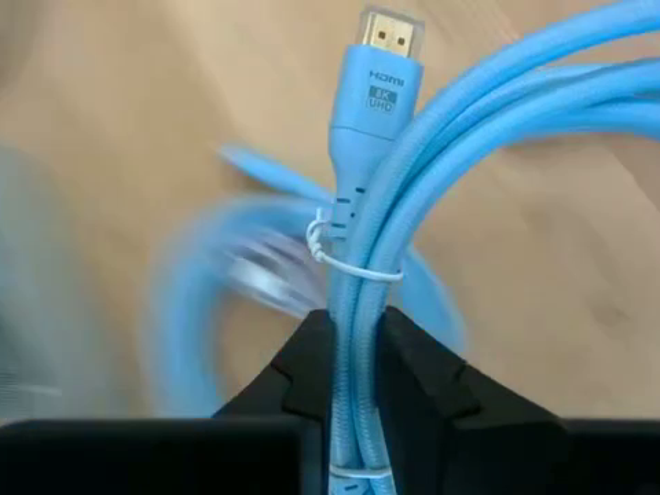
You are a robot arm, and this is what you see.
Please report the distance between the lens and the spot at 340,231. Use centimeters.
About 10.0 cm from the camera.
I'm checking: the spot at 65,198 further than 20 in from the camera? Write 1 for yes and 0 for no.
0
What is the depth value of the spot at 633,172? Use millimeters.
Roughly 206 mm from the viewpoint.
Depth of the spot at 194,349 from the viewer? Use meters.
Roughly 0.208 m.
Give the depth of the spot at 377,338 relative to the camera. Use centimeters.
Its depth is about 9.5 cm.
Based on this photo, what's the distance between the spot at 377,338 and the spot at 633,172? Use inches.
Looks like 6.9 in.
